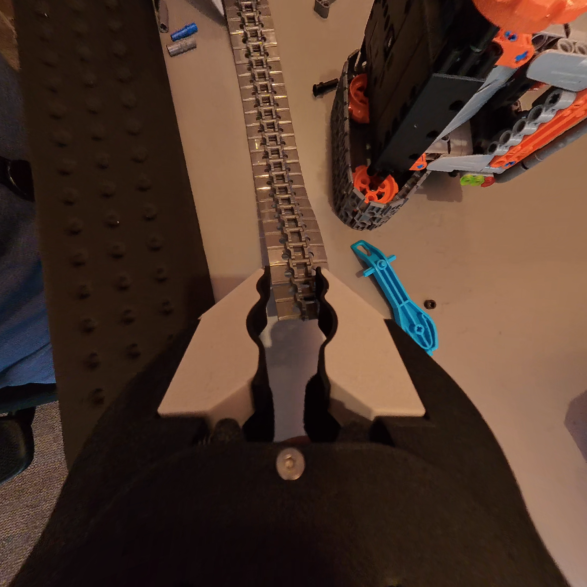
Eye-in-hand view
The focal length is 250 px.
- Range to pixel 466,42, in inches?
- 3.5 inches
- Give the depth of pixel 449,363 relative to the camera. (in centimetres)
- 18.5 centimetres
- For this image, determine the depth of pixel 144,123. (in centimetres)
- 17.5 centimetres
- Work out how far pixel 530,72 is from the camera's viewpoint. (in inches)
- 4.1 inches
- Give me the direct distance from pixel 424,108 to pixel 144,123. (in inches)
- 7.1 inches
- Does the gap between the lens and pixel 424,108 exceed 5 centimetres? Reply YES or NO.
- YES
